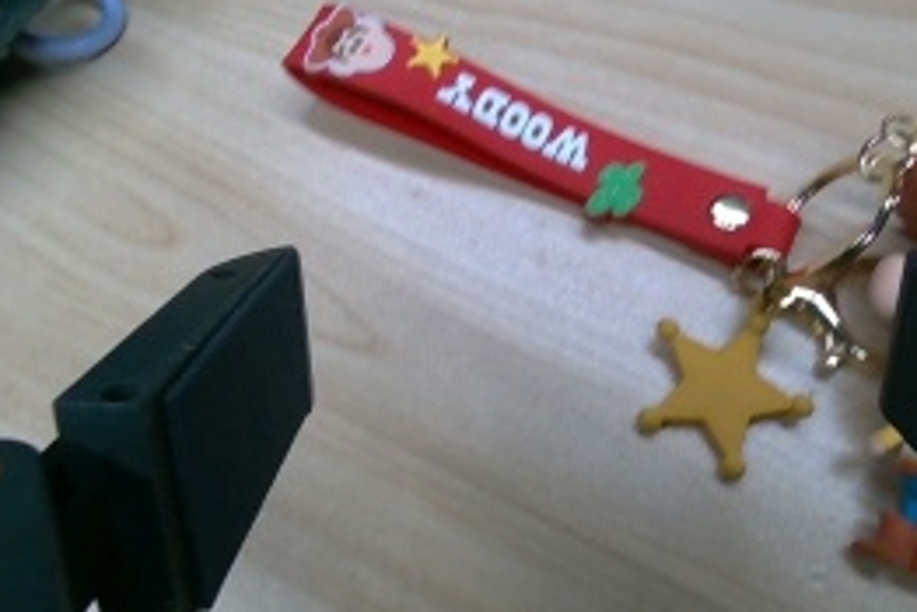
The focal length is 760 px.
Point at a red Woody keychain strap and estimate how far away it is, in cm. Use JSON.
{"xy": [383, 71], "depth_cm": 15.2}
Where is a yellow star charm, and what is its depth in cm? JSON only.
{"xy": [722, 396], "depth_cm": 13.5}
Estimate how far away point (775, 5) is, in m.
0.179
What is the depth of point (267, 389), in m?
0.084
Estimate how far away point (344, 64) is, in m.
0.152
